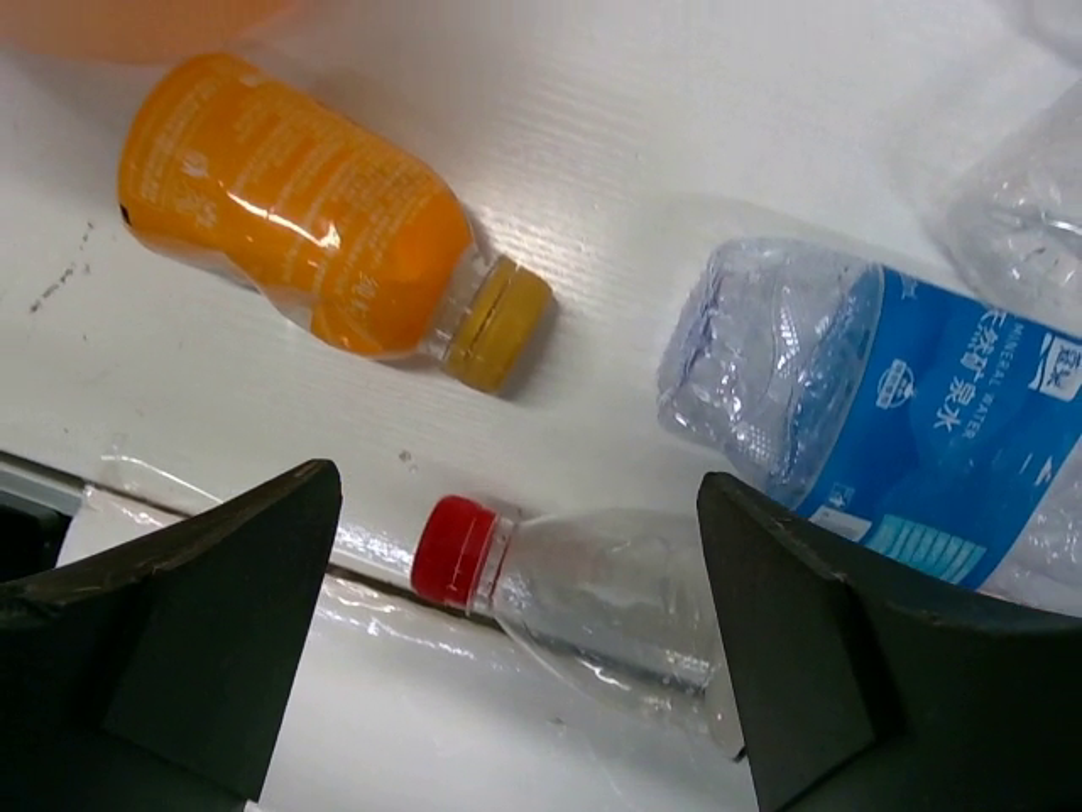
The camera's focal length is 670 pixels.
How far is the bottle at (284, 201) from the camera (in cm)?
17.4
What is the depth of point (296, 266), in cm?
17.5
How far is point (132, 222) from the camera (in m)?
0.180
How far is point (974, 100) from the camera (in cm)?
20.9
